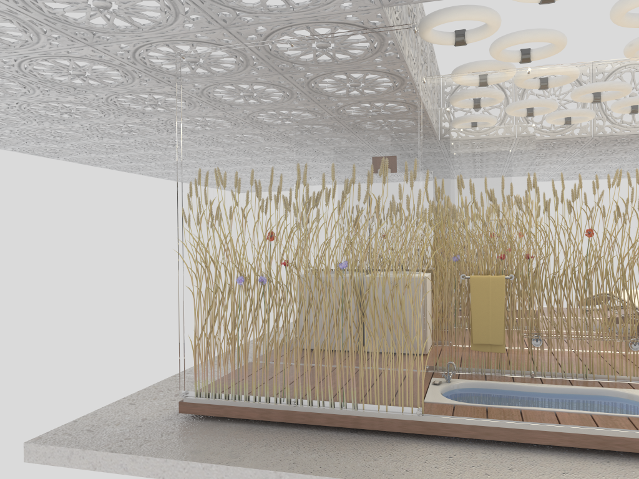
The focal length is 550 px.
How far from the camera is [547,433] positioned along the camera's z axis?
346 centimetres

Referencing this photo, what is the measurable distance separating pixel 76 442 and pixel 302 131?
2.61m

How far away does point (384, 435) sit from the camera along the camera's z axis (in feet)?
12.4

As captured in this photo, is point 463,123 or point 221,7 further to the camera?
point 463,123

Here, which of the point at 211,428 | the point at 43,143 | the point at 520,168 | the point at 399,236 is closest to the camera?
the point at 399,236

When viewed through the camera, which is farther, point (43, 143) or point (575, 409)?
point (43, 143)

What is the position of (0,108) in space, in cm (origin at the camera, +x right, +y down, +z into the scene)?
(-383, -157, 663)

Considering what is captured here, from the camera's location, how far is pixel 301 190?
388cm

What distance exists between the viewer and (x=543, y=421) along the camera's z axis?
355 cm

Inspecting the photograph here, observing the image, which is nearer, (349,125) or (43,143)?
(349,125)

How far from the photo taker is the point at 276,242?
394 centimetres

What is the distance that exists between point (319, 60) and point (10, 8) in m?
2.15

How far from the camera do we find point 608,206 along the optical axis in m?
4.47

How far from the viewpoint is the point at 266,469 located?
3.26m

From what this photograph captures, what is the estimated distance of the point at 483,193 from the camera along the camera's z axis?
474 cm

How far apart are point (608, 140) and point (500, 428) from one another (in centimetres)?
250

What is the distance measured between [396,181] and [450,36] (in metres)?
2.20

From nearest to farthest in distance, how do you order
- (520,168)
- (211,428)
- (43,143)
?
(211,428) < (520,168) < (43,143)

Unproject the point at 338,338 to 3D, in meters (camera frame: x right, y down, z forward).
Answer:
(0.13, 0.69, 3.82)

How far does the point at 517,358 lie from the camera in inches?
184

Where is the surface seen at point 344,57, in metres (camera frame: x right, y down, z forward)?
(0.17, -1.25, 3.80)

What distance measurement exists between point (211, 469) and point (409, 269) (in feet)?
5.77

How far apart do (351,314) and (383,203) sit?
0.79 metres
